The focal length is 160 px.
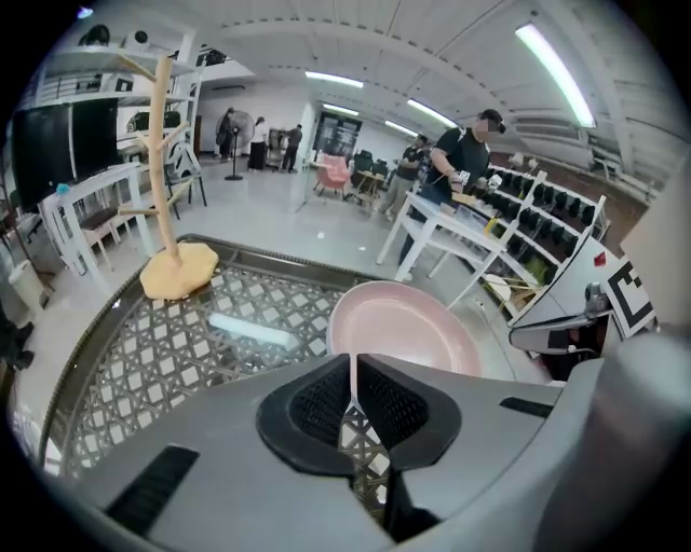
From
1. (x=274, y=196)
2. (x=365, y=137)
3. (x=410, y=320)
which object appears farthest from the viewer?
(x=365, y=137)

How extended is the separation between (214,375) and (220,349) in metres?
0.038

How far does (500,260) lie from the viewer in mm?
2153

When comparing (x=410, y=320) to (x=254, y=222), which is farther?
(x=254, y=222)

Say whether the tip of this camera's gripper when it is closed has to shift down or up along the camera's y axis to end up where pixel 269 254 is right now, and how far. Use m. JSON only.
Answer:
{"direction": "up", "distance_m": 0.098}

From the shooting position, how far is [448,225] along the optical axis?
0.924m

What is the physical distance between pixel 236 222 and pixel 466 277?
126.55 inches

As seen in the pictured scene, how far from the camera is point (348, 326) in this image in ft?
0.823

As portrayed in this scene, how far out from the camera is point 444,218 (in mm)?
889

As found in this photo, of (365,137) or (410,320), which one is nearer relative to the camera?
(410,320)

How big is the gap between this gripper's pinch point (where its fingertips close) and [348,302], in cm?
15.7

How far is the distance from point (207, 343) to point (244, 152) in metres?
6.116

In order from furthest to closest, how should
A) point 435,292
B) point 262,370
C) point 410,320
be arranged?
1. point 435,292
2. point 410,320
3. point 262,370

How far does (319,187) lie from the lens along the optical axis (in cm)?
347.4

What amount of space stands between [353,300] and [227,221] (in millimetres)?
1993

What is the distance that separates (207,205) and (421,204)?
8.307 ft

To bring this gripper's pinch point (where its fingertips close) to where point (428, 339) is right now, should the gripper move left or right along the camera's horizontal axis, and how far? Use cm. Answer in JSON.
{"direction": "right", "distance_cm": 11.8}

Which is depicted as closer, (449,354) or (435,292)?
(449,354)

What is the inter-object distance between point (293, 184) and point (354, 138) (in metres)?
3.241

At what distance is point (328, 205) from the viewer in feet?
9.170

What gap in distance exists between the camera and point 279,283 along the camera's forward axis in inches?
12.04

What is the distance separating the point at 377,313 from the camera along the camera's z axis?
288mm

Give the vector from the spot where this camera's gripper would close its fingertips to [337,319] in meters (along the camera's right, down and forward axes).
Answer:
(-0.027, 0.013, 0.124)

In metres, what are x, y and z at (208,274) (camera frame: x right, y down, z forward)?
(-0.252, -0.001, 0.240)

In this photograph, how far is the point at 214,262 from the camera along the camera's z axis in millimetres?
262

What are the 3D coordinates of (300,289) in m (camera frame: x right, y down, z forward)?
(-0.097, 0.029, 0.311)

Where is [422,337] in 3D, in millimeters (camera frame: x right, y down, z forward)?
(121, 106, 251)
